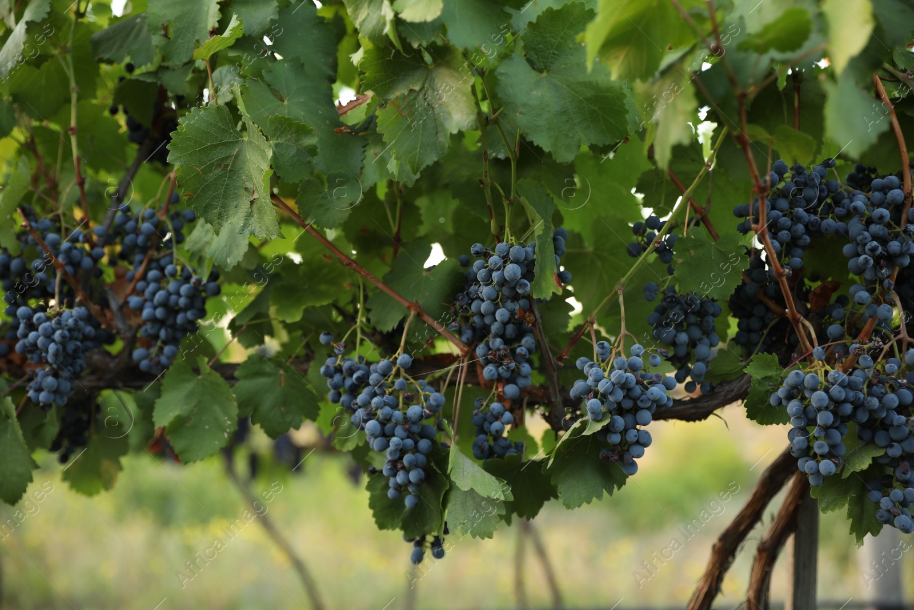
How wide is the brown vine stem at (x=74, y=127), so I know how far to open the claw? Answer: ~7 millimeters
